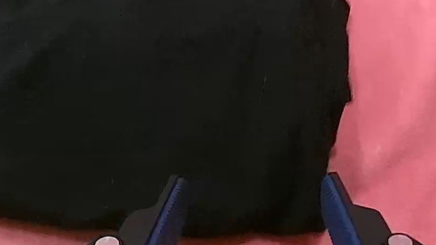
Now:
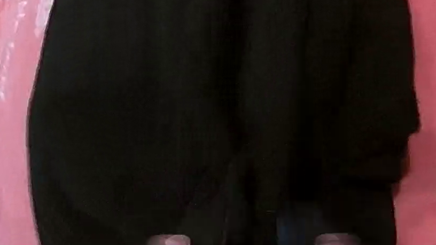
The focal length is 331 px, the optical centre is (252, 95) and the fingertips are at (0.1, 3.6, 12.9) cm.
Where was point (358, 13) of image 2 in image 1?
[313, 46]
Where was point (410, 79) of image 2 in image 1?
[344, 96]
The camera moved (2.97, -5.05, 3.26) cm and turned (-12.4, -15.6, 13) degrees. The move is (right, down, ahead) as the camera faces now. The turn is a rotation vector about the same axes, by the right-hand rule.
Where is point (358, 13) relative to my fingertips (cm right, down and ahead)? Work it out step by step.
In image 1: (313, 46)
Lens distortion: small
Without the rotation = (313, 46) rotated by (12.4, 15.6, -13) degrees = (397, -65)
Shift in y = -65 - 13 = -78 px
Pixels from centre = -65 - 95 = -160 px
Depth = (focal length * move down - pixels from centre * move ahead) / shift = (331 * (-5.05) - (-160) * 3.26) / (-78) = (-1671.55 - (-521.6)) / (-78) = -1149.95 / (-78) = 14.7 cm
Right of the camera ~ 5.0 cm
Down from the camera ~ -3.9 cm
Offset = (right, down, depth) - fingertips = (5.0, -3.9, 14.7) - (0.1, 3.6, 12.9) = (4.9, -7.5, 1.8) cm
Is that point where the fingertips would close? no
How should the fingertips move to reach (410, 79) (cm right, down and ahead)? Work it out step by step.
In image 1: (344, 96)
Lens distortion: large, but it mostly cancels out here
Without the rotation = (344, 96) rotated by (12.4, 15.6, -13) degrees = (445, -17)
Shift in y = -17 - 79 = -96 px
Pixels from centre = -17 - 95 = -112 px
Depth = (focal length * move down - pixels from centre * move ahead) / shift = (331 * (-5.05) - (-112) * 3.26) / (-96) = (-1671.55 - (-365.12)) / (-96) = -1306.43 / (-96) = 13.6 cm
Right of the camera ~ 7.1 cm
Down from the camera ~ -0.7 cm
Offset = (right, down, depth) - fingertips = (7.1, -0.7, 13.6) - (0.1, 3.6, 12.9) = (7.0, -4.3, 0.7) cm
Is that point where the fingertips would close? no
